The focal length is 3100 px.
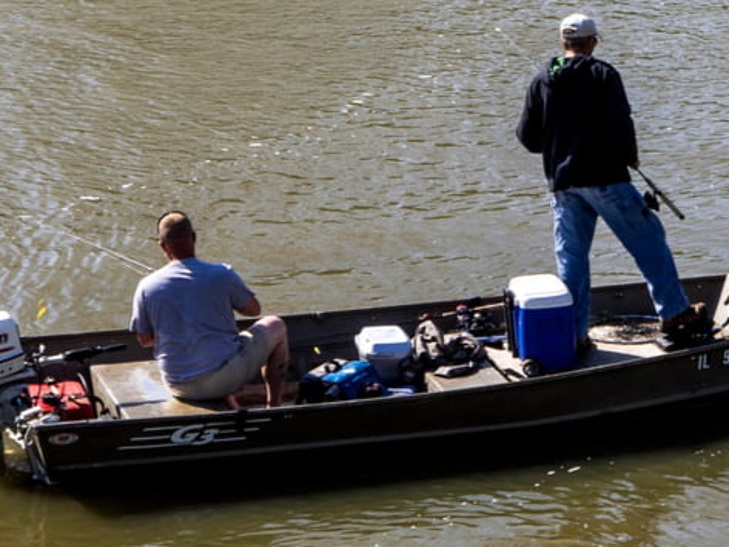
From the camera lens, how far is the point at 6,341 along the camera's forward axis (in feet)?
49.4

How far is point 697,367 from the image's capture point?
16.1 m

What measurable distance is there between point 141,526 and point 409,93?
13.1 m

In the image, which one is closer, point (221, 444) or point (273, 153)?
point (221, 444)

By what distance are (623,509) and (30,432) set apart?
9.39 feet

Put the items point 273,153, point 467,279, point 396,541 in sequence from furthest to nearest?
point 273,153
point 467,279
point 396,541

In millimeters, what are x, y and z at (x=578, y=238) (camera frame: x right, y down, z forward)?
(1113, -184, 16067)

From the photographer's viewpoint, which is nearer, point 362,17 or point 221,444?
point 221,444

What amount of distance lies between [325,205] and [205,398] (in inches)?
335

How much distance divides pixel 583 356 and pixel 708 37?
13677mm

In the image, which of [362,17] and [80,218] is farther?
[362,17]

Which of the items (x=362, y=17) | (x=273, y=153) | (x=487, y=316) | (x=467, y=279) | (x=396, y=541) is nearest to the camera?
(x=396, y=541)

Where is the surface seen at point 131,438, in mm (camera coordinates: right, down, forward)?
(-1098, 778, 14655)

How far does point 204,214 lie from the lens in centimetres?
2340

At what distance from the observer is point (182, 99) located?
27502 mm

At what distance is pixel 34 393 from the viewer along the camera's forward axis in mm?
15623

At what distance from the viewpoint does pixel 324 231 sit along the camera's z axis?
74.8 ft

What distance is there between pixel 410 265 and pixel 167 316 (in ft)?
22.7

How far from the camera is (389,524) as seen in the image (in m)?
14.7

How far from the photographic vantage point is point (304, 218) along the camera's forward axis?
76.3 feet

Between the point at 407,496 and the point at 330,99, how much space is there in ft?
40.8

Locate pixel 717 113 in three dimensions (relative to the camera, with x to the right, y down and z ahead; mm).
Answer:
(3029, -1376, 26490)

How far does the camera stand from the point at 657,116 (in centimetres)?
2646
